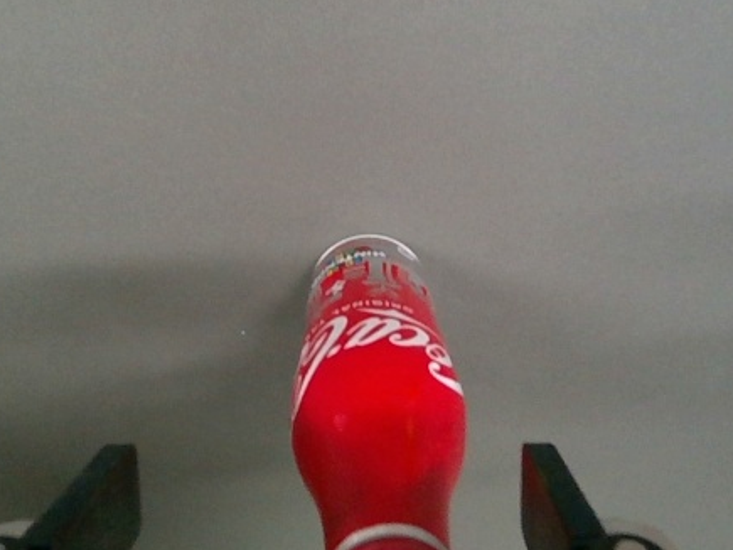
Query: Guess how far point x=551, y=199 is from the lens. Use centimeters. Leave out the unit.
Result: 28.5
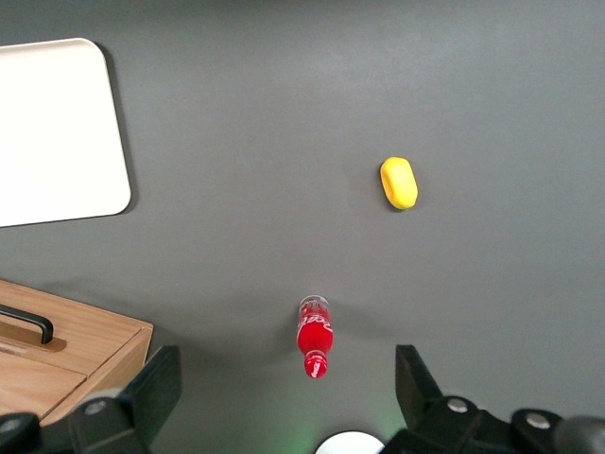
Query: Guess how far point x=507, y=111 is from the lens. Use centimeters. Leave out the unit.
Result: 58.1
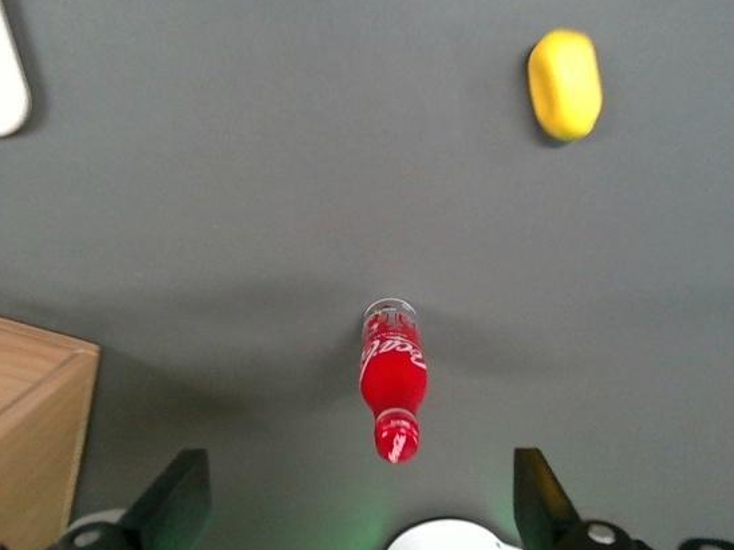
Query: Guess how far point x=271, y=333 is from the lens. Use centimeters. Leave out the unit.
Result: 48.7
